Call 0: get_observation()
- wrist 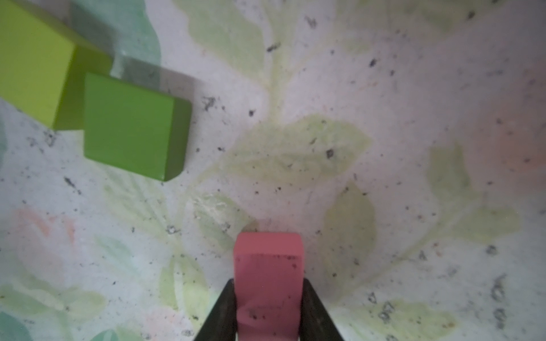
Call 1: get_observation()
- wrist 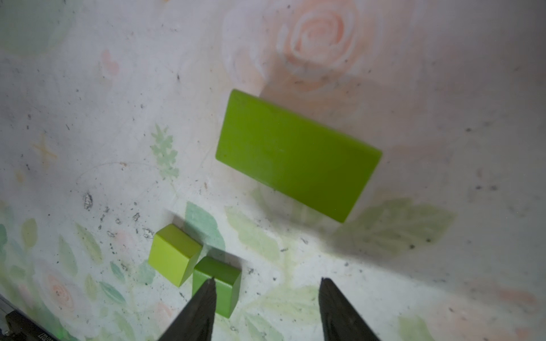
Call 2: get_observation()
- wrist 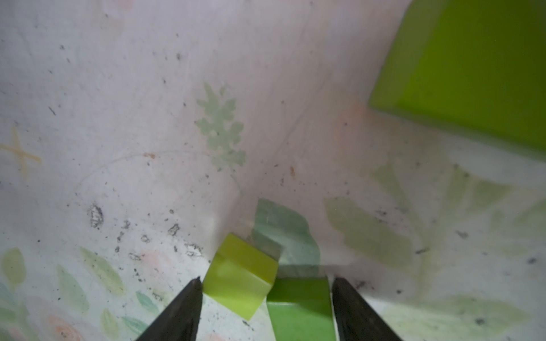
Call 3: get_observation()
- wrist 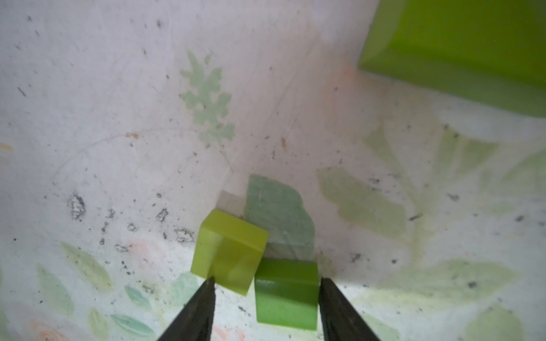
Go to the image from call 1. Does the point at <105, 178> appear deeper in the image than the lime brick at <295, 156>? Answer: Yes
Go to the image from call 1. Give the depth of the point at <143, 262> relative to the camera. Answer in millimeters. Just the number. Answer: 169
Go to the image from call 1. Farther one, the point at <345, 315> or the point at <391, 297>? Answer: point at <391, 297>
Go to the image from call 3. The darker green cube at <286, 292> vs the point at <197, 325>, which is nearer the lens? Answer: point at <197, 325>
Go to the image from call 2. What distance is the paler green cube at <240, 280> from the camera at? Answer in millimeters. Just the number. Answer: 92
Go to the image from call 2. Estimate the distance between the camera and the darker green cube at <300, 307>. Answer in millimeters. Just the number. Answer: 89
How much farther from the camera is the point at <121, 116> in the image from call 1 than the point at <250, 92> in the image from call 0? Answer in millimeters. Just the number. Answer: 61
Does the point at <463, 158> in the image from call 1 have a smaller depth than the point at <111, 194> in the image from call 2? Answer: Yes
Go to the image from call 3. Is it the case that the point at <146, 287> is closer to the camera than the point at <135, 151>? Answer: No
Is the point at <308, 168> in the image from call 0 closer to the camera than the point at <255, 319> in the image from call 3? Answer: Yes
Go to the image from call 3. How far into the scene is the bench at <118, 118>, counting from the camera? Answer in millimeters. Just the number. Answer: 91
